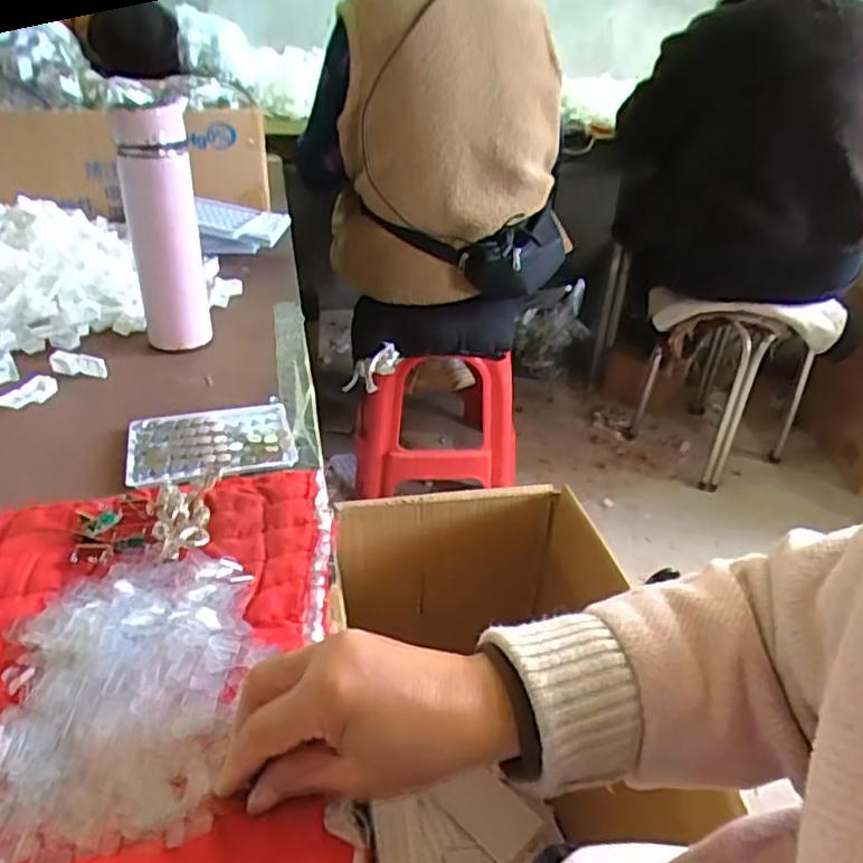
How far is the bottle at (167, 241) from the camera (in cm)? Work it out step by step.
Edges: (146, 108), (181, 352)
Real size ≈ 24.3 cm
Size in pixels = √((181 − 146)² + (352 − 108)²) = 246 px
Focal length ≈ 680 px
Depth = focal length × real size / size in pixels = 680 × 24.3 / 246 = 67.2 cm
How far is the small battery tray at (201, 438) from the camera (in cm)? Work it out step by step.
Edges: (125, 456), (292, 432)
Real size ≈ 14.1 cm
Size in pixels = √((292 − 125)² + (456 − 432)²) = 169 px
Depth = focal length × real size / size in pixels = 680 × 14.1 / 169 = 56.7 cm
